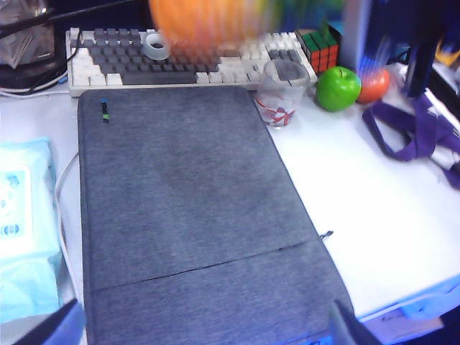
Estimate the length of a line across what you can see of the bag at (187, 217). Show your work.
True span ≈ 27.8 cm
Opposite edges: (82, 221), (307, 213)
Span in the image = √((307 − 82)² + (221 − 213)²) = 225 px
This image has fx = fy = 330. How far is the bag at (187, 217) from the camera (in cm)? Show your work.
Depth = focal length × true span ÷ span in the image = 330 × 27.8 ÷ 225 = 40.8 cm
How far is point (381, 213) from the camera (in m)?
0.502
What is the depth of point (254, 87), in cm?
58.6
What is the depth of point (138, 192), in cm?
40.5
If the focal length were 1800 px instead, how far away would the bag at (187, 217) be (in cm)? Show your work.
Depth = focal length × true span ÷ span in the image = 1800 × 27.8 ÷ 225 = 222.4 cm
